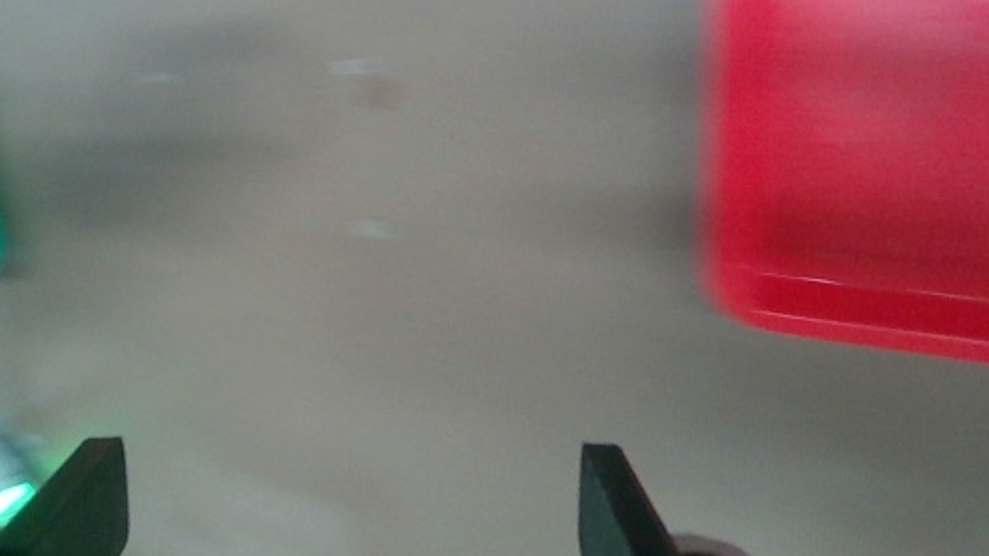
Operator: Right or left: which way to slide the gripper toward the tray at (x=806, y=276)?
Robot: right
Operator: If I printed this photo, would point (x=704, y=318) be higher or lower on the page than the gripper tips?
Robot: higher
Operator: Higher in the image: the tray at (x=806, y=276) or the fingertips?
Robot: the tray at (x=806, y=276)
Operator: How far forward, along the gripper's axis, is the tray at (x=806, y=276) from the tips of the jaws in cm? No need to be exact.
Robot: 30 centimeters
